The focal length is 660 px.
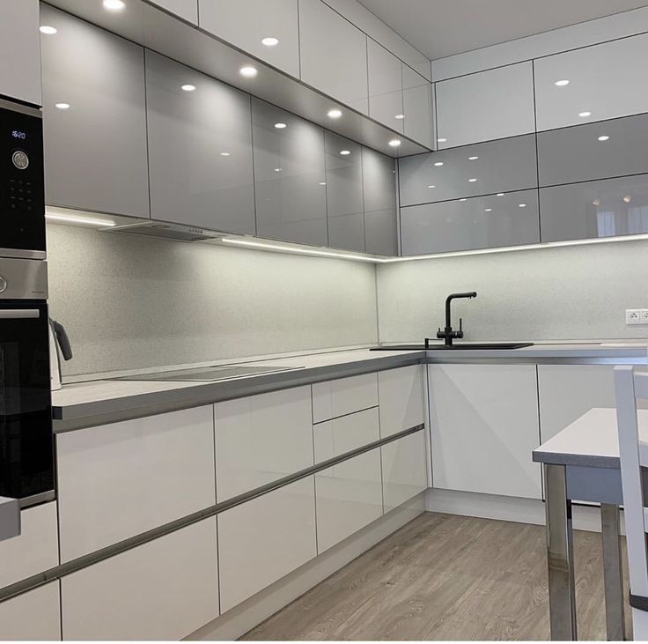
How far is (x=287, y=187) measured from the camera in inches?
123

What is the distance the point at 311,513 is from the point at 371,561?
0.56 meters

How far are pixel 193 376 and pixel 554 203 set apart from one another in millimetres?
2365

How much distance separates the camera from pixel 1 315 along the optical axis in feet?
4.74

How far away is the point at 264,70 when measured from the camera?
270 centimetres

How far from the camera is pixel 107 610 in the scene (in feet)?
5.89

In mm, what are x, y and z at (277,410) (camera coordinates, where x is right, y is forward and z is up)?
(-175, 2502, -336)

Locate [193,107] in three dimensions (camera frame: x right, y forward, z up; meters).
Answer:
(-0.51, 2.57, 0.84)

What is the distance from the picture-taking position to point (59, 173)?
203 cm

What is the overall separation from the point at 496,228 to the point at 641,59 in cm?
115

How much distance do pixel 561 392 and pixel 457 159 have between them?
156cm

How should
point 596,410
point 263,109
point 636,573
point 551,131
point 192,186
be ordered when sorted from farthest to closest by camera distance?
point 551,131, point 263,109, point 192,186, point 596,410, point 636,573

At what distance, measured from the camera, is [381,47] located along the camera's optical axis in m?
3.57

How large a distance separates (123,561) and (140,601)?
144 mm

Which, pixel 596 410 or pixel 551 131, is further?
pixel 551 131

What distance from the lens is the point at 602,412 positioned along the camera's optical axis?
6.54ft

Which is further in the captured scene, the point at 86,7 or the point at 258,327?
the point at 258,327

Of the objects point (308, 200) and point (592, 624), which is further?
point (308, 200)

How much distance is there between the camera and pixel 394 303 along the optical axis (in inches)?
178

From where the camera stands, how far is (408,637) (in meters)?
2.27

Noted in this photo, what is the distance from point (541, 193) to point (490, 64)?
86 cm

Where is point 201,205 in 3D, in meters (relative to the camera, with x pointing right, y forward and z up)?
(-0.48, 2.58, 0.45)

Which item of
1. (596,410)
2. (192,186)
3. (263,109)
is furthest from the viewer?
(263,109)
